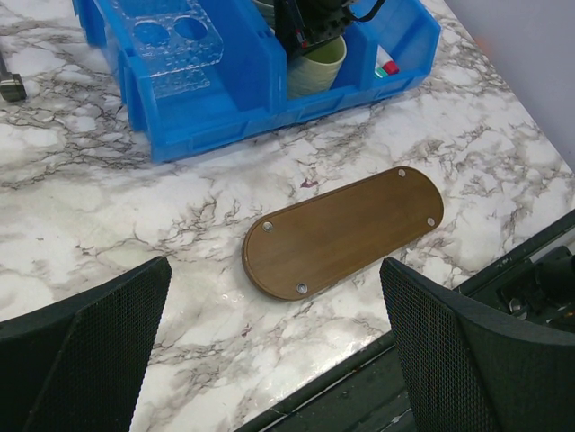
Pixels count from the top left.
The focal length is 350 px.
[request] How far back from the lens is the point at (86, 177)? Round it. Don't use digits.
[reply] Fifteen inches
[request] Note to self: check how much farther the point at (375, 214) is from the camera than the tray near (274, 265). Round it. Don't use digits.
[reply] Three inches
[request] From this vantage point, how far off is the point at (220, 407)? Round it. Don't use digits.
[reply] Thirteen inches
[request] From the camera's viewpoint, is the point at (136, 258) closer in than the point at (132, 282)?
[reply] No
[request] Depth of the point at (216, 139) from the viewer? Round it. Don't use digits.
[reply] Sixteen inches
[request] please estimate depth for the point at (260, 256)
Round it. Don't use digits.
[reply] Fifteen inches
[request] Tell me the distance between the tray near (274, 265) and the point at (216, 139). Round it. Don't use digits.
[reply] Six inches
